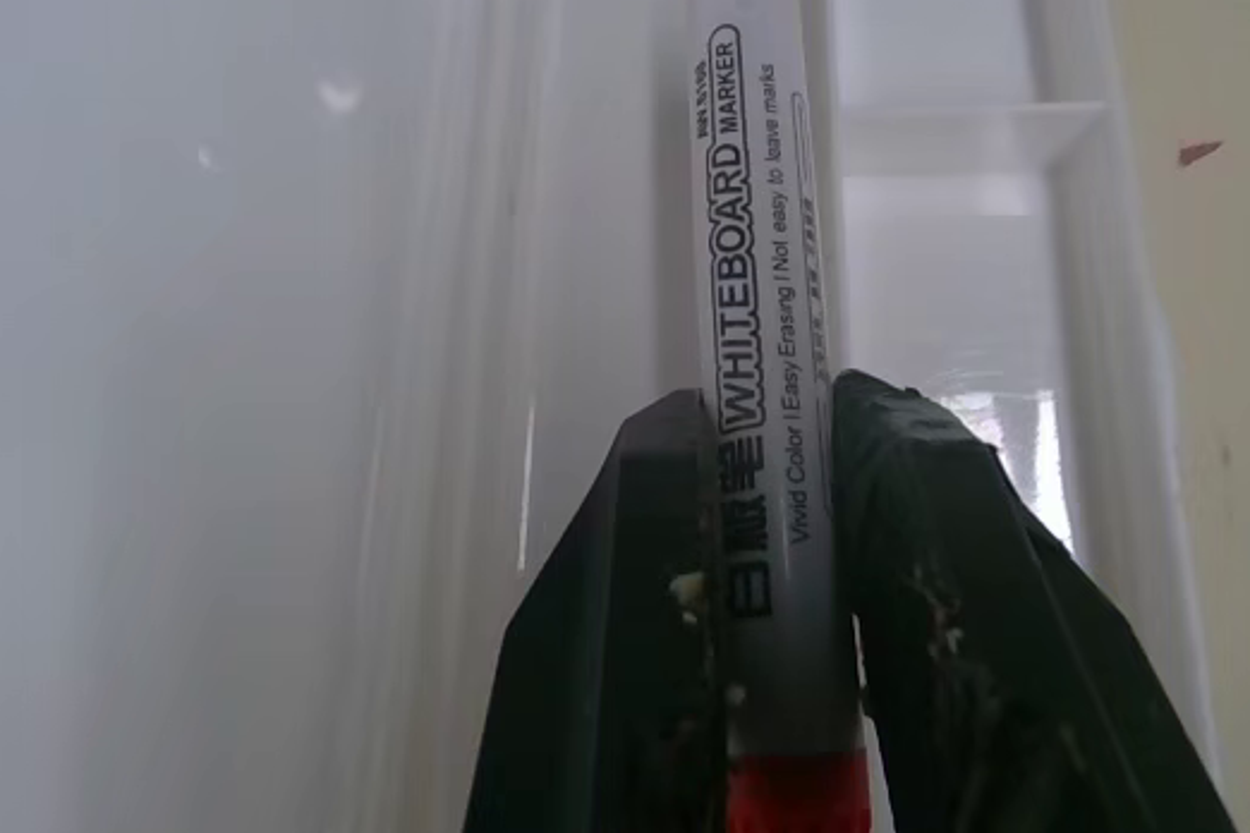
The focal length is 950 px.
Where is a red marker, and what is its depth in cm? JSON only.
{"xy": [801, 815], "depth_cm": 8.2}
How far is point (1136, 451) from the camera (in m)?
0.13
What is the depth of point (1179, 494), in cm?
12.8
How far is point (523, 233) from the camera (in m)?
0.15
